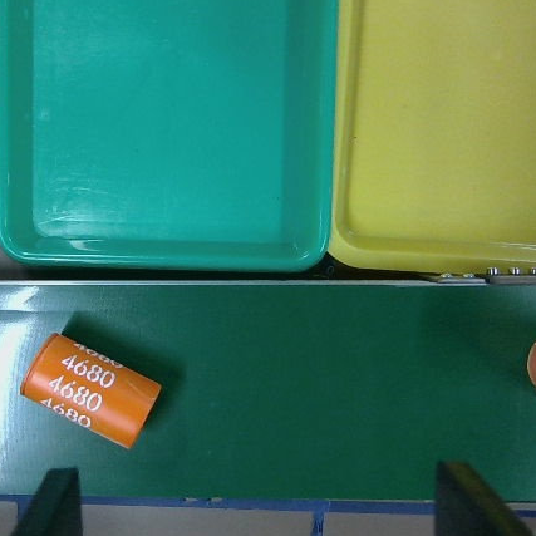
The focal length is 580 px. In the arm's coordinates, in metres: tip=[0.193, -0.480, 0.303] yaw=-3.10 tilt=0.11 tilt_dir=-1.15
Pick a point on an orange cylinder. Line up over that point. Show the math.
Orange cylinder: at (78, 383)
Where the gripper would land: (244, 348)
Offset right in the image ≈ -0.107 m
Offset up in the image ≈ -0.018 m
Image right, in the arm's axes = (cos(yaw), sin(yaw)) = (cos(-3.10), sin(-3.10)) = (-0.999, -0.042)
Image up, in the arm's axes = (-sin(yaw), cos(yaw)) = (0.042, -0.999)
Move = offset right × image right + offset up × image up = -0.107 × (-0.999, -0.042) + (-0.018) × (0.042, -0.999) = (0.106, 0.022) m
Target = tip + move = (0.193, -0.480) + (0.106, 0.022) = (0.299, -0.458) m
Length of the move = √(0.106² + 0.022²) = 0.108 m
Lined up already (within 0.02 m)? 0.108 ≥ 0.02, so no
